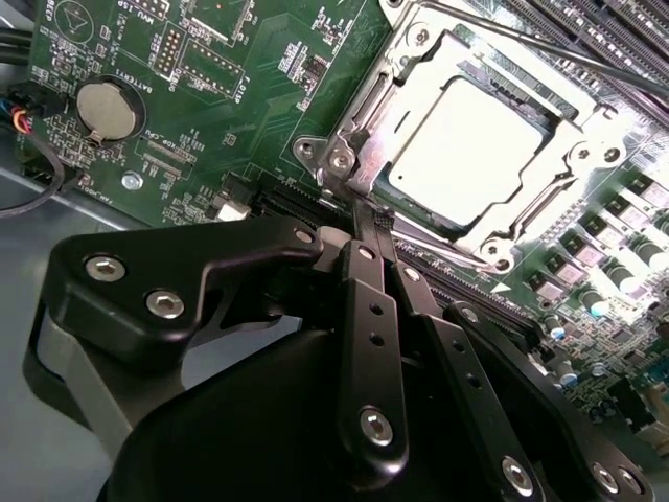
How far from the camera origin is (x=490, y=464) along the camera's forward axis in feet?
0.21

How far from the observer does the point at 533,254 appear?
170 mm

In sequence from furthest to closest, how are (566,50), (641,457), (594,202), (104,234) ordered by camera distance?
(641,457) > (594,202) > (566,50) > (104,234)

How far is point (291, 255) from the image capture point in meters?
0.10

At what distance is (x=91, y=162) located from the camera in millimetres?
158

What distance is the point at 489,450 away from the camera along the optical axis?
6.8cm

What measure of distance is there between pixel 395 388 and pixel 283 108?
0.11 m

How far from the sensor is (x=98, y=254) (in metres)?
0.07

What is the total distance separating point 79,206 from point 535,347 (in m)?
0.20

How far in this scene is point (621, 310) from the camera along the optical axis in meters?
0.18

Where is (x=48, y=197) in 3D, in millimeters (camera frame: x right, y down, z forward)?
(-99, -18, 142)

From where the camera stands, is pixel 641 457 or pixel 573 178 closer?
pixel 573 178

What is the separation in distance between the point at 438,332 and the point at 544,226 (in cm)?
9.3

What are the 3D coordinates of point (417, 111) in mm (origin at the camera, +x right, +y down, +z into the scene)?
(28, -45, 135)

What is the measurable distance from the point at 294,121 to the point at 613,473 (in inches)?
5.12

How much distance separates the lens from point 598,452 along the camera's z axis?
0.270 ft

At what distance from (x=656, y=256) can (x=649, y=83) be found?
0.217 feet

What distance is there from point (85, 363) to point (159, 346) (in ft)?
0.04

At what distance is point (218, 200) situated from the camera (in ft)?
0.52

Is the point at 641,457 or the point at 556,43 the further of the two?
the point at 641,457

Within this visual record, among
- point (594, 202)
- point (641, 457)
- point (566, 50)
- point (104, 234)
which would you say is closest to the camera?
point (104, 234)

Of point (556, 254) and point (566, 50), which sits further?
point (556, 254)

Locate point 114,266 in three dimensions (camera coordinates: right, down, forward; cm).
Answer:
(-3.9, 0.3, 7.3)
